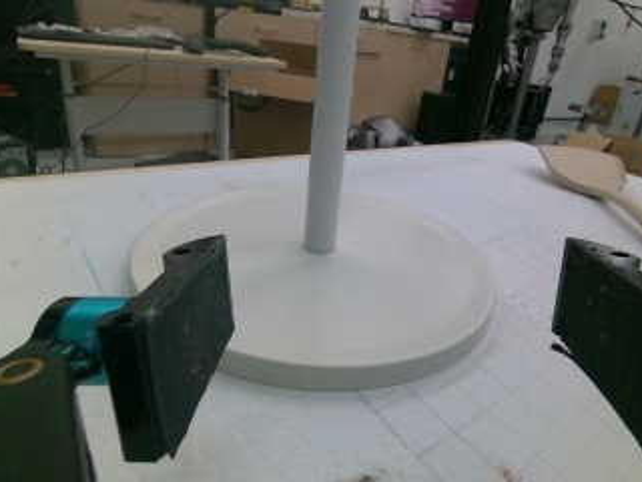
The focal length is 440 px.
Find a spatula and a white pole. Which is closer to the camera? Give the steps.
Spatula: pixel (588, 171), depth: about 50.3 cm
White pole: pixel (324, 197), depth: about 24.2 cm
Depths: 24.2 < 50.3
Closer to the camera: white pole
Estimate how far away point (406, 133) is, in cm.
268.0
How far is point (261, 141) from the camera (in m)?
2.47
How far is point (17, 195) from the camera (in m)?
0.30
